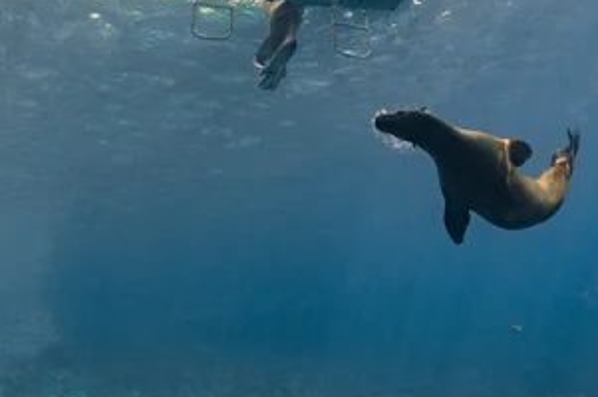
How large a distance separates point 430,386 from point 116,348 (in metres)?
18.8

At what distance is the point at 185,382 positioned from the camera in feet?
92.3

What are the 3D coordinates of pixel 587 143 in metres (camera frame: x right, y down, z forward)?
(22.10, -4.17, 48.14)

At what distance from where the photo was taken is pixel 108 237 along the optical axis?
6830 centimetres

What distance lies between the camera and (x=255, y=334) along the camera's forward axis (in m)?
55.5

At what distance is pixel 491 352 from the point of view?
42825 millimetres

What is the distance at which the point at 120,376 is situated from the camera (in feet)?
97.3

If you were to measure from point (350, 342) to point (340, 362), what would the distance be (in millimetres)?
26000

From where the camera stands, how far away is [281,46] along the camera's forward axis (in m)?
7.27

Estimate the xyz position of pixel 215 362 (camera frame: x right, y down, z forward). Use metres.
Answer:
(-4.04, 8.29, 35.37)

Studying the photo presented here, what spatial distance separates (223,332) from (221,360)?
15060 millimetres

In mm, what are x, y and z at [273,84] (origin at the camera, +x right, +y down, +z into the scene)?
(-276, -1346, 7874)

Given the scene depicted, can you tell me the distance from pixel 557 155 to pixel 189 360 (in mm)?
32810

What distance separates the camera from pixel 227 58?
23.8 metres

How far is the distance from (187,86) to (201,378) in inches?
484

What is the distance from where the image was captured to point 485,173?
356 cm

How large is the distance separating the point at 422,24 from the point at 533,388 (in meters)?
17.0

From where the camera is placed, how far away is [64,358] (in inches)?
1326
